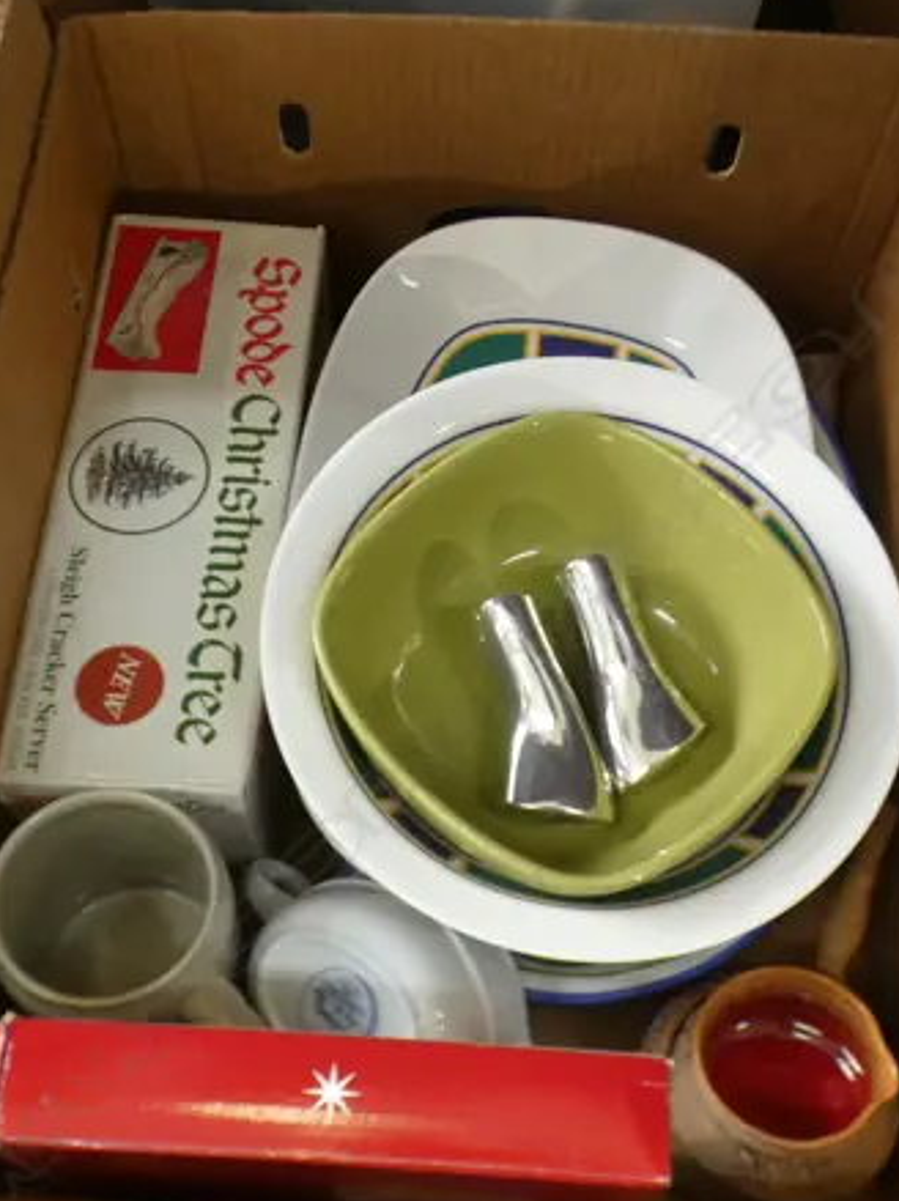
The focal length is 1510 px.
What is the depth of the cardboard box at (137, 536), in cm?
70.4
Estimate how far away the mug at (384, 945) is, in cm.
61.8
